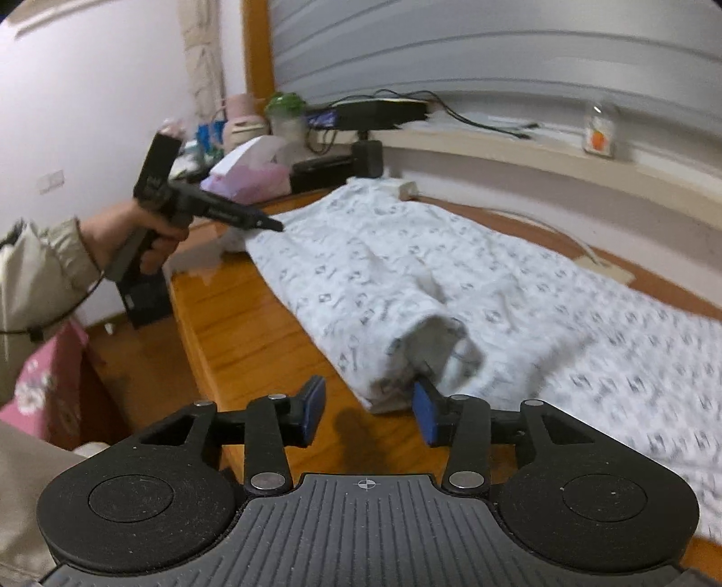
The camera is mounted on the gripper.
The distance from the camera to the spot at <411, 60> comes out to 0.475 metres.
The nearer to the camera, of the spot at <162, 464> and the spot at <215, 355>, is the spot at <162, 464>.
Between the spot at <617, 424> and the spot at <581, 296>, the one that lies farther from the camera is the spot at <581, 296>.
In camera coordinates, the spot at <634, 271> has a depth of 0.280 metres.
